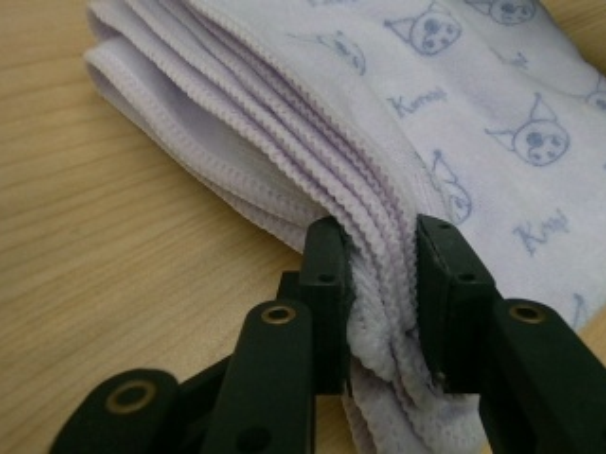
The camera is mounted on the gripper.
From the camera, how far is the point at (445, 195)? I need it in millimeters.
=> approx. 111 mm
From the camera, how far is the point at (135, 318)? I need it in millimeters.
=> approx. 117 mm
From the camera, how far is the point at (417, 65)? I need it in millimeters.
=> approx. 149 mm
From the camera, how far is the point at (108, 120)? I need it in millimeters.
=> approx. 149 mm
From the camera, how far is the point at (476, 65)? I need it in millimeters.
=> approx. 155 mm
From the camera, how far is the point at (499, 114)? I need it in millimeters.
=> approx. 148 mm
